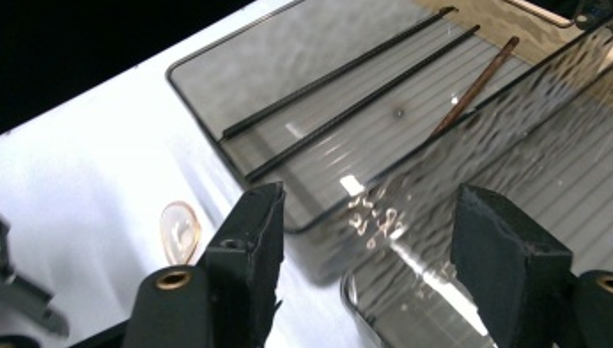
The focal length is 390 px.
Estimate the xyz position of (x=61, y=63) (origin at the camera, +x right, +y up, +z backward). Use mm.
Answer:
(-255, 115, -419)

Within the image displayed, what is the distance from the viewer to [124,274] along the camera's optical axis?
0.262 m

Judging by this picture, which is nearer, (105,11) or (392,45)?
(392,45)

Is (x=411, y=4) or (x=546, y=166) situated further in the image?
(x=411, y=4)

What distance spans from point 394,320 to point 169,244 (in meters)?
0.157

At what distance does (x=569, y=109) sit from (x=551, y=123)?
0.047 feet

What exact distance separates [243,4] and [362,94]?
242mm

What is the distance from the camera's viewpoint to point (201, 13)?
1.540ft

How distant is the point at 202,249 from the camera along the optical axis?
10.25 inches

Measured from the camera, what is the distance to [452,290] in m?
0.212

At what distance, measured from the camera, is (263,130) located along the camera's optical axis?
310 mm

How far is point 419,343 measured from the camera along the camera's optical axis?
0.654 feet

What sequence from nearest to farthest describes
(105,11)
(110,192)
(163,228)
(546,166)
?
(546,166) → (163,228) → (110,192) → (105,11)

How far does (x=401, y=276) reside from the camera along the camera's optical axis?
8.23 inches

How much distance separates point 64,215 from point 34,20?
8.62 inches

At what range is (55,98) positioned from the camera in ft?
1.413

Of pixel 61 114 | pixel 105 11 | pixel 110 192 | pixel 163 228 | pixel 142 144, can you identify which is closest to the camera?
pixel 163 228

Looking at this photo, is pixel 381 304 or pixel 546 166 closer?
pixel 381 304

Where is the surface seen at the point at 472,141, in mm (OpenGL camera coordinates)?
(90, 18, -205)

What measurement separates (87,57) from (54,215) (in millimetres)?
203

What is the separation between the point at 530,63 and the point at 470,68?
0.047 meters

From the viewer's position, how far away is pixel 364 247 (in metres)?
0.214

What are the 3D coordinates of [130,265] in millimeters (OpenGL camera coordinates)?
(-119, -62, -266)
